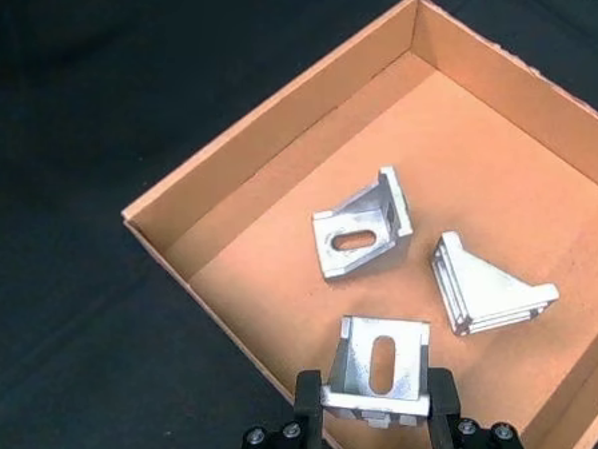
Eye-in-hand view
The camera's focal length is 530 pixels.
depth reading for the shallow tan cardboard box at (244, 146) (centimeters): 26.1
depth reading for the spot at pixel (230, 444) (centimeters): 22.9
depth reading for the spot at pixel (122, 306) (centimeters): 25.8
